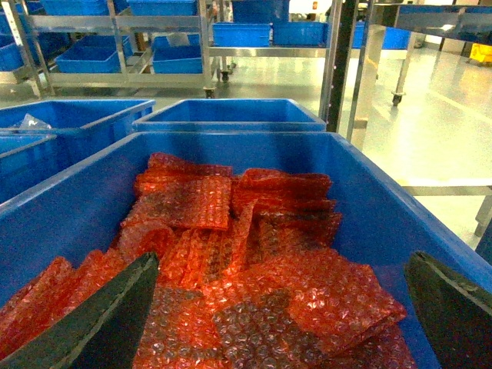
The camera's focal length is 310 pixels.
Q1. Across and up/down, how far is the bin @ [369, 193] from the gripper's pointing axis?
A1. 11.4 centimetres to the right / 9.7 centimetres down

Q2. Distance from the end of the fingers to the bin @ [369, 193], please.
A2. 25.7 centimetres

